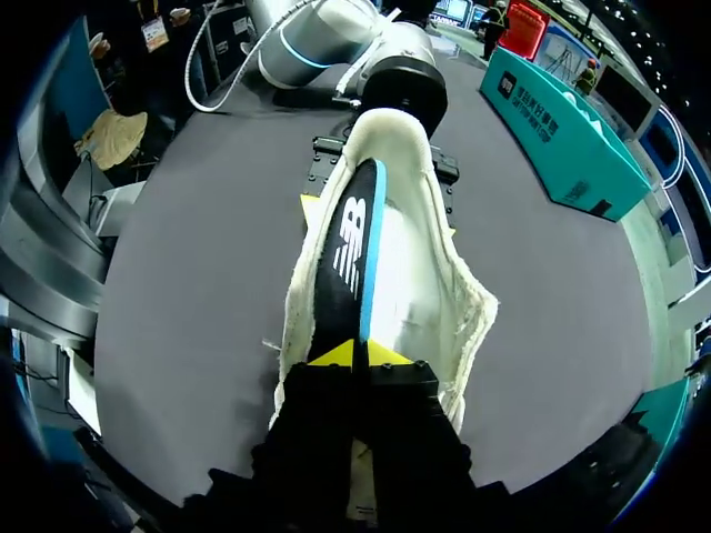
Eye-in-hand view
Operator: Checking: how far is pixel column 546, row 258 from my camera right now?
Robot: 22 centimeters.
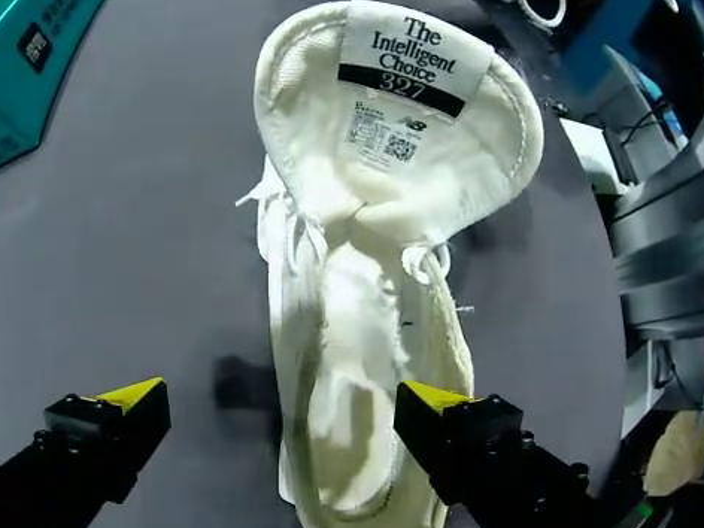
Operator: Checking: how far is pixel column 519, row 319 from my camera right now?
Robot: 23 centimeters.
